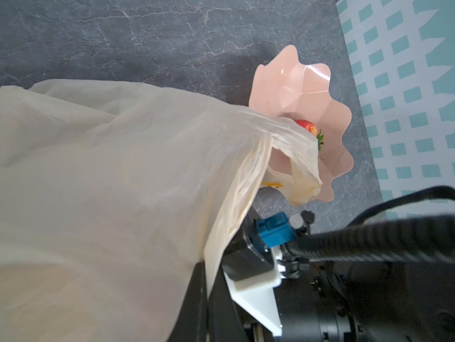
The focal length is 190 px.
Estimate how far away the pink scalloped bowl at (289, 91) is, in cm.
34.6
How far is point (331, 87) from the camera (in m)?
0.490
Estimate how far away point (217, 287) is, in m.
0.076
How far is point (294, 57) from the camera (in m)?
0.342
